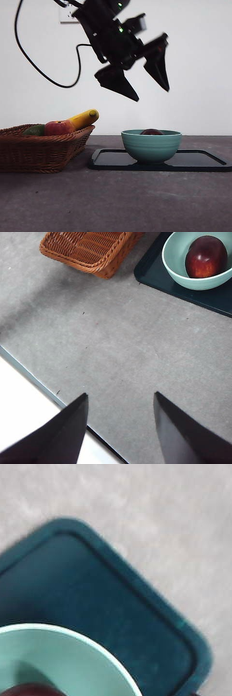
Checking: how far is point (63, 558) from my camera right now?

Close to 0.299 m.

How much deeper does point (116, 525) sit in the image than point (63, 591)?

Point (116, 525) is 0.046 m farther back.

Compute the norm of the vector from point (115, 545) to point (199, 641).

Just about 0.099 m.

